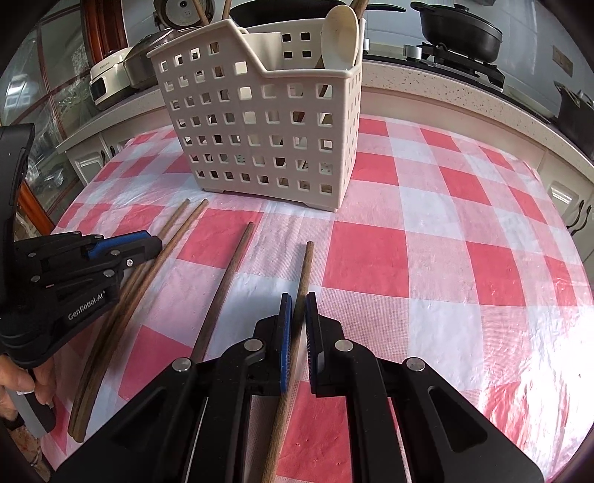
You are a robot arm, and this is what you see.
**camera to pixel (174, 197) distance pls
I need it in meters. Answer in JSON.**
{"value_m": 0.215}

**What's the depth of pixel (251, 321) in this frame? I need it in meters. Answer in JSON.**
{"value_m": 0.129}

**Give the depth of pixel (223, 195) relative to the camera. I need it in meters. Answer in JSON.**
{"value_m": 0.206}

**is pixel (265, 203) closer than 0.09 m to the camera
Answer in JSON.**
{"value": false}

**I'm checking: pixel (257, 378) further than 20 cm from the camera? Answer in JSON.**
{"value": false}

